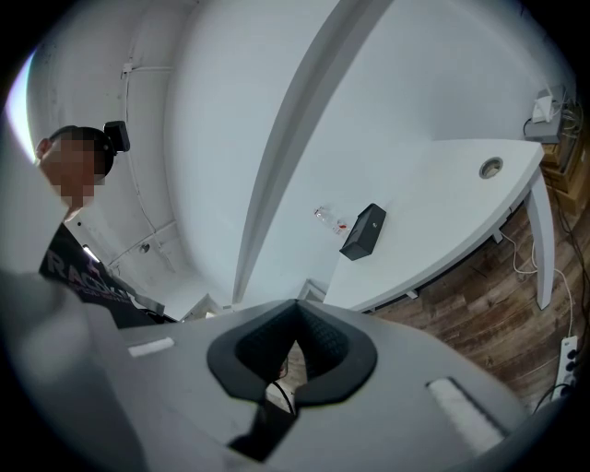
dist pixel (337, 132) to the box at (363, 230)	53.1 cm
range delta pixel (317, 198) minus the box at (363, 230)	35.6 cm
pixel (337, 132) z distance from camera	62.4 cm
straight-line distance pixel (348, 284) to pixel (317, 198)	56.9 cm
pixel (306, 125) depth (from camera)	67.0 cm
pixel (414, 237) z-depth	30.7 cm
pixel (414, 237) to pixel (392, 206) dist	31.7 cm
